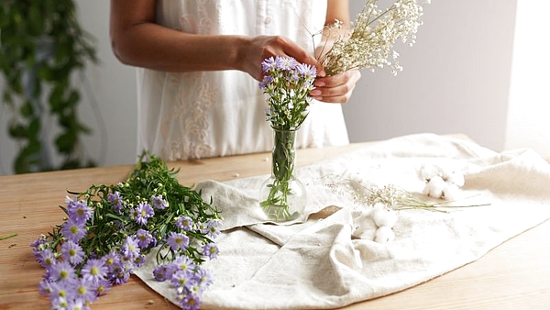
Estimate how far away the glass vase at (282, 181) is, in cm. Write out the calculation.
Edge pixels: (282, 130), (282, 222)
Physical size ≈ 15.6 cm
Size in pixels = 222 − 130 = 92 px
Focal length ≈ 720 px
Distance = focal length × physical size / size in pixels = 720 × 15.6 / 92 = 122.1 cm
